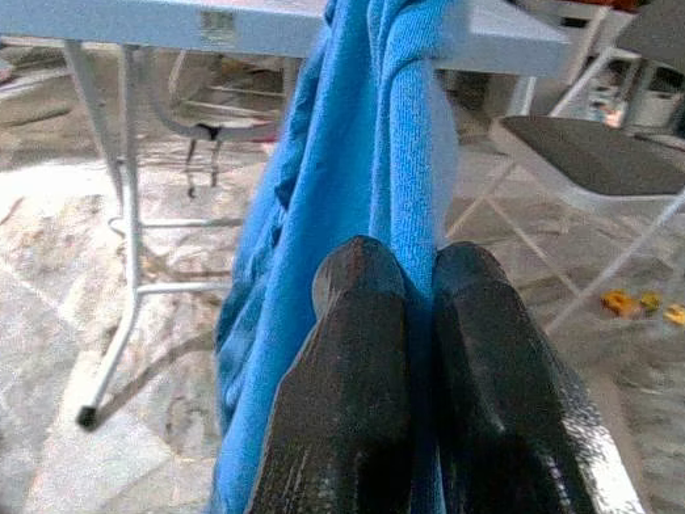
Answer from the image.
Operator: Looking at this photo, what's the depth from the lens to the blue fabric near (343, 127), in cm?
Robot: 13.7
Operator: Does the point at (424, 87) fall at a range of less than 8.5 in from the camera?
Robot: Yes.
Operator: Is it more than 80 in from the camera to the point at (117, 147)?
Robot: No.
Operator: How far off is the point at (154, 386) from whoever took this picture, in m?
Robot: 1.017
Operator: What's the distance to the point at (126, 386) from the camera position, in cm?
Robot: 101.2
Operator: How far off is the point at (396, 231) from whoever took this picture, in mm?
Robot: 94
